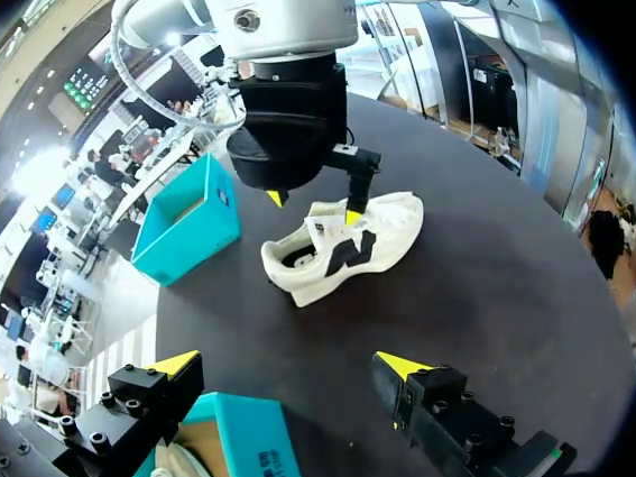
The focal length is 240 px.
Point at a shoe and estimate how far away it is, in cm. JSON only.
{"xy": [326, 251], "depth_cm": 33.6}
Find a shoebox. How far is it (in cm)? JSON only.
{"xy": [192, 221], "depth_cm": 52.4}
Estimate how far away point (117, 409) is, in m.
0.052
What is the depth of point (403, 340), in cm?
30.0
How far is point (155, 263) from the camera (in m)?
0.577
